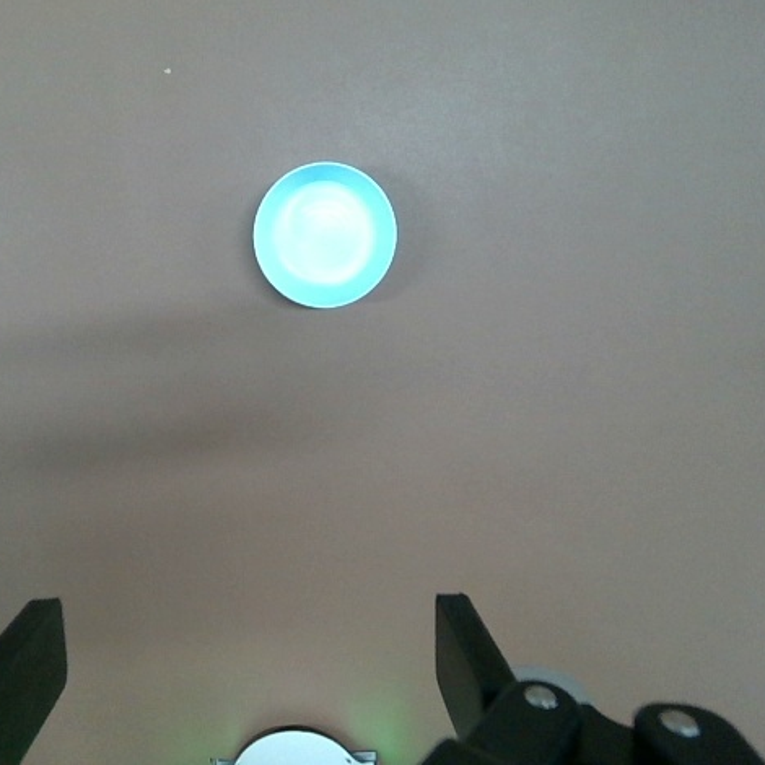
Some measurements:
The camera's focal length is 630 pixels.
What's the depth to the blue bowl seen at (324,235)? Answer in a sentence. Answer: The depth of the blue bowl seen at (324,235) is 564 millimeters.
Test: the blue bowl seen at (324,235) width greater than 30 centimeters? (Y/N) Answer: N
